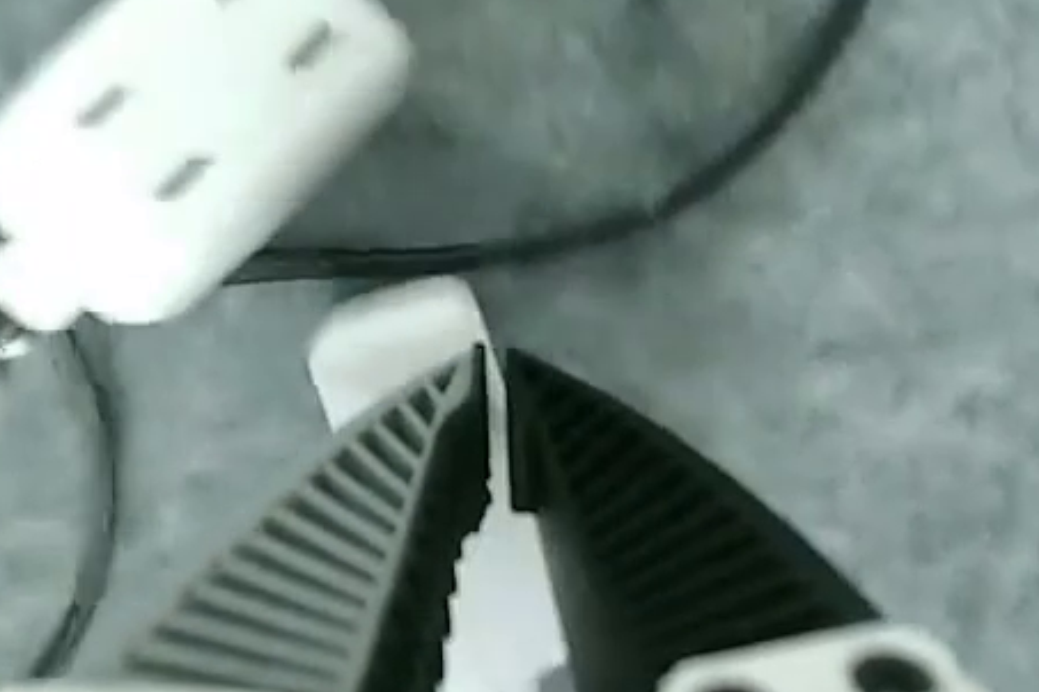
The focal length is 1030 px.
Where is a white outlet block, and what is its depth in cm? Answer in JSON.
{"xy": [180, 138], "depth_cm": 11.3}
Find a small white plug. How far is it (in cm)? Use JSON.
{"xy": [404, 337], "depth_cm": 12.9}
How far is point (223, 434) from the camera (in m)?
0.140
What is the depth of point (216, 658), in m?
0.077
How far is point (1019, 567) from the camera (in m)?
0.145
